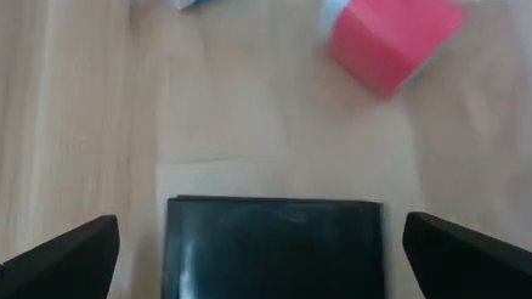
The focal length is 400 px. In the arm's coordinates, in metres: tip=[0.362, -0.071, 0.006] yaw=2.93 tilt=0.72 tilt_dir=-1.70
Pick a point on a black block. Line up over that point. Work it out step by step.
Black block: at (273, 261)
Going straight down, the gripper lands at: (267, 231)
Error right in the image ≈ 0.001 m
Error up in the image ≈ -0.008 m
Image right, in the arm's axes = (cos(yaw), sin(yaw)) = (cos(2.93), sin(2.93)) = (-0.978, 0.210)
Image up, in the arm's axes = (-sin(yaw), cos(yaw)) = (-0.210, -0.978)
Move = error right × image right + error up × image up = 0.001 × (-0.978, 0.210) + (-0.008) × (-0.210, -0.978) = (0.001, 0.008) m
Target = tip + move = (0.362, -0.071) + (0.001, 0.008) = (0.363, -0.063) m
Length of the move = √(0.001² + 0.008²) = 0.008 m
Lined up before moving (within 0.02 m)? 0.008 < 0.02, so yes
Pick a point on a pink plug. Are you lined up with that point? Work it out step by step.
Pink plug: at (392, 18)
Going straight down, the gripper lands at: (267, 231)
Error right in the image ≈ 0.038 m
Error up in the image ≈ 0.059 m
Image right, in the arm's axes = (cos(yaw), sin(yaw)) = (cos(2.93), sin(2.93)) = (-0.978, 0.210)
Image up, in the arm's axes = (-sin(yaw), cos(yaw)) = (-0.210, -0.978)
Move = error right × image right + error up × image up = 0.038 × (-0.978, 0.210) + 0.059 × (-0.210, -0.978) = (-0.050, -0.050) m
Target = tip + move = (0.362, -0.071) + (-0.050, -0.050) = (0.312, -0.121) m
Length of the move = √((-0.050)² + (-0.050)²) = 0.071 m
Lined up (within 0.02 m)? 0.071 ≥ 0.02, so no
